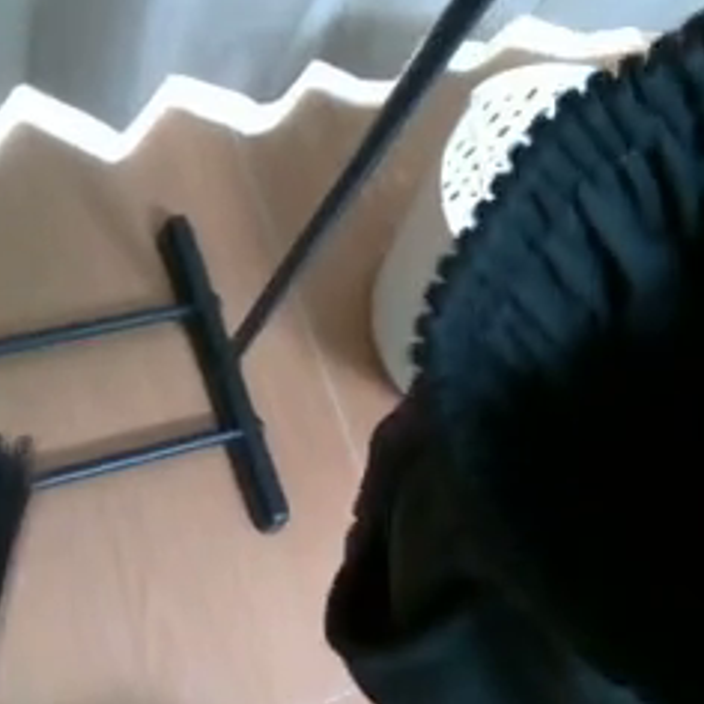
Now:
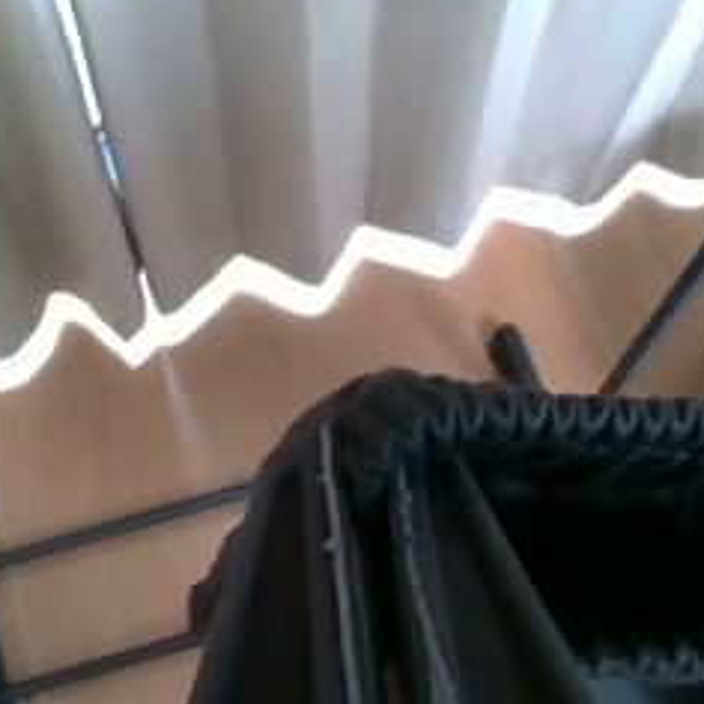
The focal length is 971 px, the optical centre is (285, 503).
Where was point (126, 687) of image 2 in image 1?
out of view
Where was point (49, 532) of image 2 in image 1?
out of view
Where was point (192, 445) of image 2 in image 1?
out of view
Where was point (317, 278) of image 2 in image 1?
out of view
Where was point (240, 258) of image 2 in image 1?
out of view
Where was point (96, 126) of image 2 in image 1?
out of view
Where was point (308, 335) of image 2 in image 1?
out of view
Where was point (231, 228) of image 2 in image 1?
out of view
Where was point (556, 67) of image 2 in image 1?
out of view
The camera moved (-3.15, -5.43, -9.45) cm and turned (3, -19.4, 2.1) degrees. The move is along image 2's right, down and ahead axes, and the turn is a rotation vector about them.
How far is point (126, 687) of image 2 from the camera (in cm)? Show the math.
Same point in image 1: out of view, so can't triangulate
Depth ≈ 115.1 cm
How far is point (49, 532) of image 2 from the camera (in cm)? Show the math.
Same point in image 1: out of view, so can't triangulate
Depth ≈ 121.4 cm
